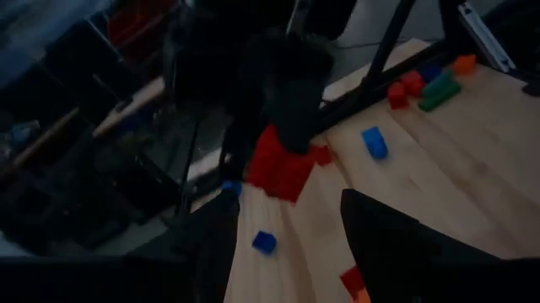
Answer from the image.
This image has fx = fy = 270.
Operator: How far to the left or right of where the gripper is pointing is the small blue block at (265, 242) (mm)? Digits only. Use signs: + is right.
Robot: -23
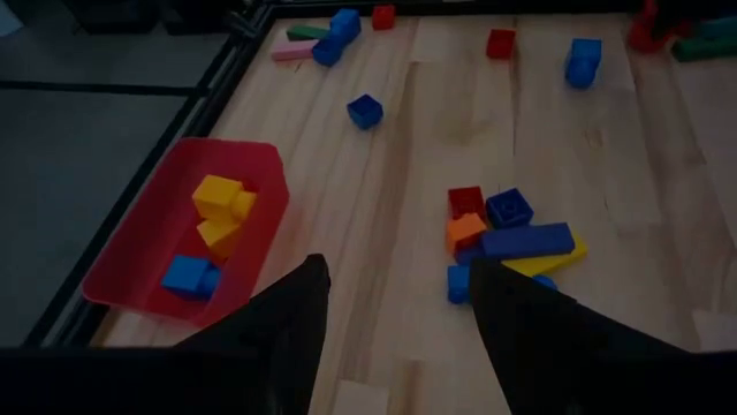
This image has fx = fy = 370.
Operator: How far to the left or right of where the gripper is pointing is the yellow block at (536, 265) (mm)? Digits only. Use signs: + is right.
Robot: 133
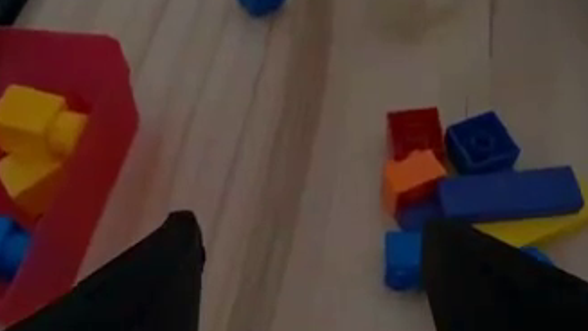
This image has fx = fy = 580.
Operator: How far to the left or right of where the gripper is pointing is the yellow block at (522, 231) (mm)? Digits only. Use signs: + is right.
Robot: 132
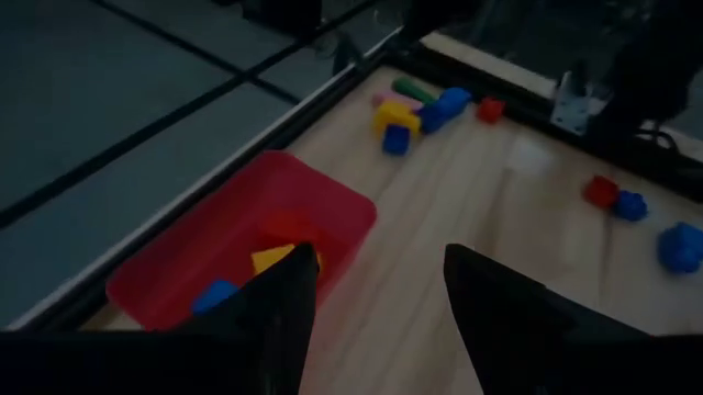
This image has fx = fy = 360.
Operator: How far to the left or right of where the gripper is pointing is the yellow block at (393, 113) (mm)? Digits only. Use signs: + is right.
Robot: 41
